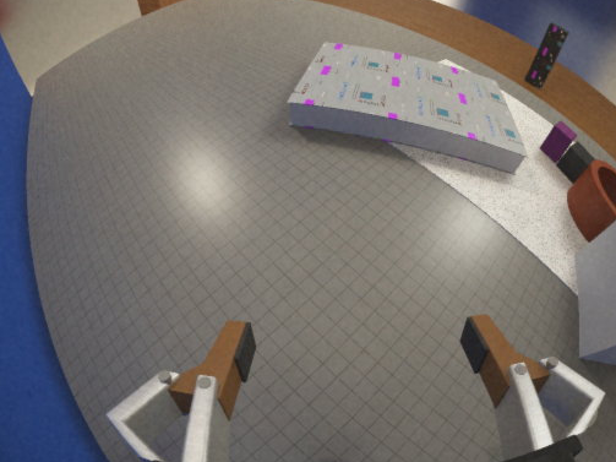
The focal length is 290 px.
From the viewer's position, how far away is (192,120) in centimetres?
29.1

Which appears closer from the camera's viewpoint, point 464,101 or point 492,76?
point 464,101

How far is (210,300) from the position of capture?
0.607 feet

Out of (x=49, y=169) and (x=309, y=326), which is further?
(x=49, y=169)

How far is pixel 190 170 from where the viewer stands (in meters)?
0.249

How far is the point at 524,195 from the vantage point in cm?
22.8

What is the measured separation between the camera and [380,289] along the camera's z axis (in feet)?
0.612

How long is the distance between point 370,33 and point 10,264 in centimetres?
62.7

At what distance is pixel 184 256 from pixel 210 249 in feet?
0.069

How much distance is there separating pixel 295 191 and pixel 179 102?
216 mm

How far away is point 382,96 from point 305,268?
18.5 cm

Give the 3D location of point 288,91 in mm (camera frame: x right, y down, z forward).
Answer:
(-25, -163, 314)

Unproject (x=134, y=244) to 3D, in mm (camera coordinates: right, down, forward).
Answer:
(-143, 10, 210)

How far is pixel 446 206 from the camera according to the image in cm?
22.2

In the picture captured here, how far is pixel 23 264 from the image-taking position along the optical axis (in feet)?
0.768

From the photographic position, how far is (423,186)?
0.233 metres

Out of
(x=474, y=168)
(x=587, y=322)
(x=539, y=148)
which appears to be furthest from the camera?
(x=539, y=148)
